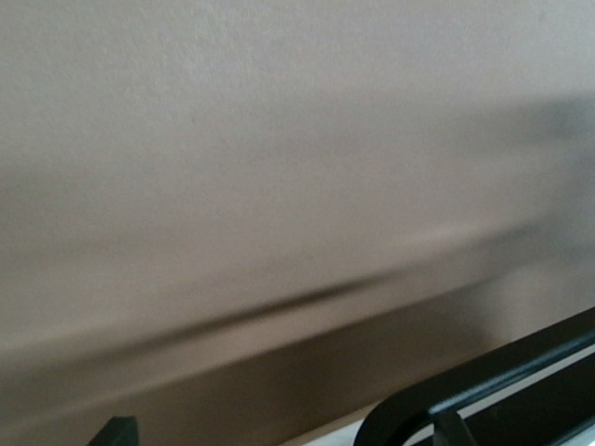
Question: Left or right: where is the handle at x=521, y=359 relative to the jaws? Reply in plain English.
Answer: Aligning the TCP with the handle at x=521, y=359 requires a shift to the right.

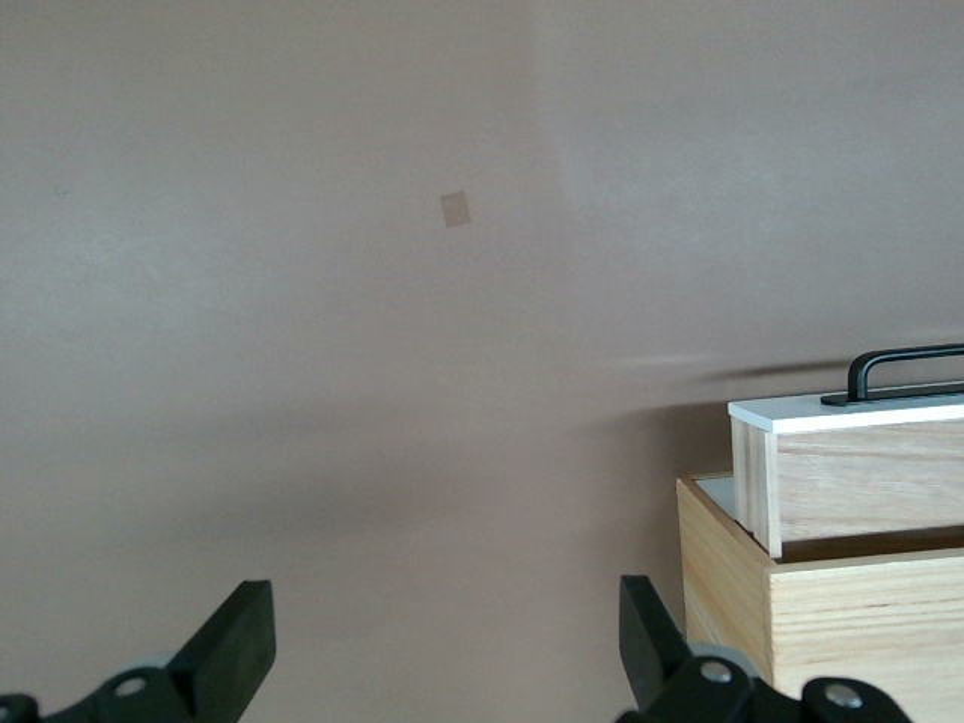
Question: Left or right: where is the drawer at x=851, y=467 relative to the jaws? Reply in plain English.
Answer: Aligning the TCP with the drawer at x=851, y=467 requires a shift to the right.

